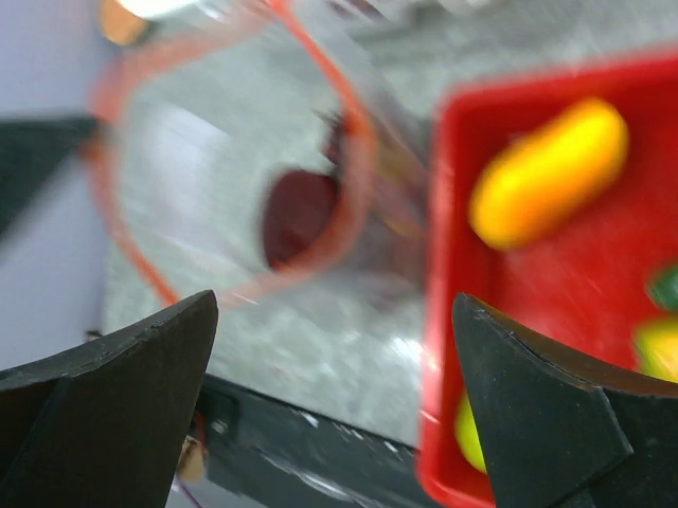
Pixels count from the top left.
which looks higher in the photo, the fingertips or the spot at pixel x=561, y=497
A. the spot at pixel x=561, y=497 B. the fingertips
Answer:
B. the fingertips
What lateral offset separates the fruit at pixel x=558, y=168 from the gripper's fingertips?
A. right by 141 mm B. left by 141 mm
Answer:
A. right by 141 mm
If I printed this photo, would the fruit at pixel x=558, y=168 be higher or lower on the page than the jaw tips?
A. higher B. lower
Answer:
A. higher
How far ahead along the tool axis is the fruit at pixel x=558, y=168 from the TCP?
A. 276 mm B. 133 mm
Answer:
B. 133 mm
